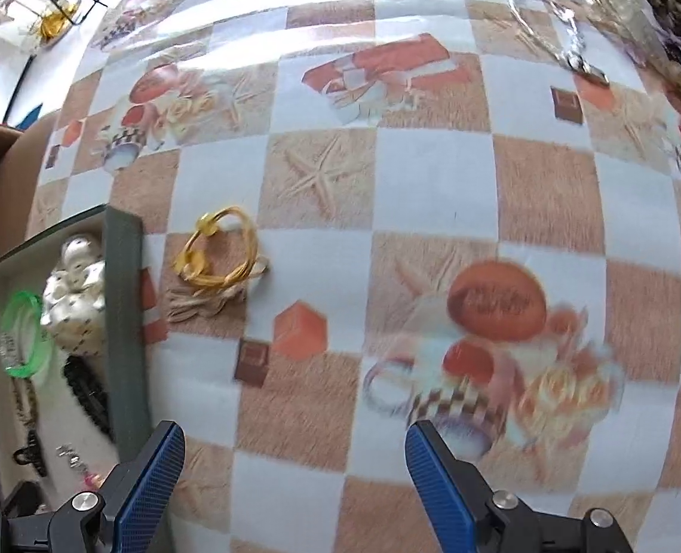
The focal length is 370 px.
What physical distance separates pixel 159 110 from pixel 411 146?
191 mm

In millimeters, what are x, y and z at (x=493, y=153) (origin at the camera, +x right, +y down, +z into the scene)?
(86, -70, 184)

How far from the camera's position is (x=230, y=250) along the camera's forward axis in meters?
0.21

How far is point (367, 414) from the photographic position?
17.7 centimetres

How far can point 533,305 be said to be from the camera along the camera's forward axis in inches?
6.64

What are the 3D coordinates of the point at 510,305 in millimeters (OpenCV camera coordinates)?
(86, 12, 171)

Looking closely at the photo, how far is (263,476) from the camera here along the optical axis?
0.18 meters

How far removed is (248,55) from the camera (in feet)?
0.76

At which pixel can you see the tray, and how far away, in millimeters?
(128, 343), 197 millimeters

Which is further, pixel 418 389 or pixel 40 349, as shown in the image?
pixel 40 349

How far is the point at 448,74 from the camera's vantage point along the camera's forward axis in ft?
0.65

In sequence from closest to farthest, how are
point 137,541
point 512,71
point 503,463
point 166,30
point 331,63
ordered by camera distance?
point 137,541 < point 503,463 < point 512,71 < point 331,63 < point 166,30

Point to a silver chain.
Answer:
(554, 25)

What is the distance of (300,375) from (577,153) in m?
0.21

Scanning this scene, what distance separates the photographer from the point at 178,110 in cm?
23.6

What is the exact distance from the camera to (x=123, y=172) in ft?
0.79

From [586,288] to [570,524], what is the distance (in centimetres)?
13.6

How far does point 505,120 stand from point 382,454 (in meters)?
0.20

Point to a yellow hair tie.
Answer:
[217, 251]
